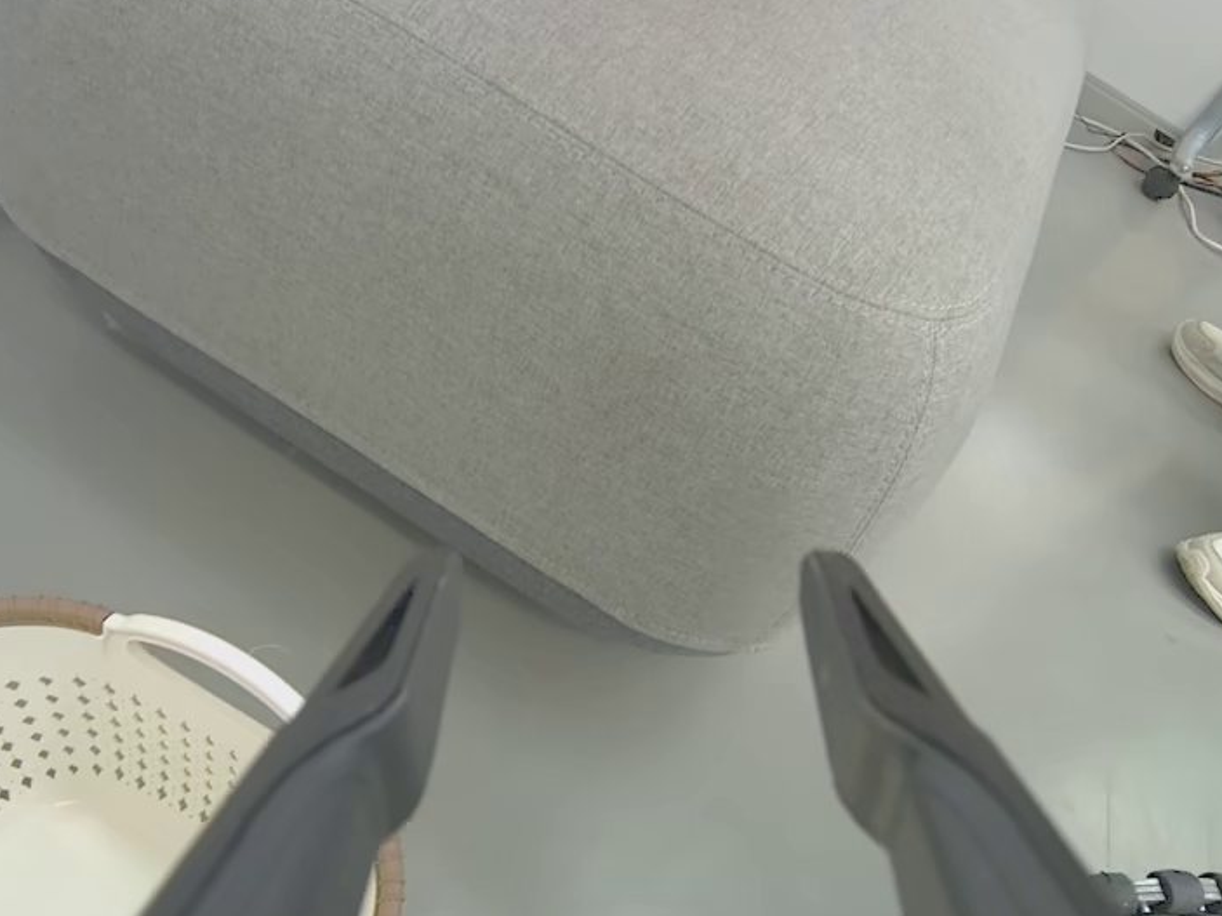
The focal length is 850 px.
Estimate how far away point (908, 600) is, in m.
0.63
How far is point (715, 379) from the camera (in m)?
0.32
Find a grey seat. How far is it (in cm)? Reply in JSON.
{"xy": [558, 207], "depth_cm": 31.4}
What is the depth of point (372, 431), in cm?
41.5
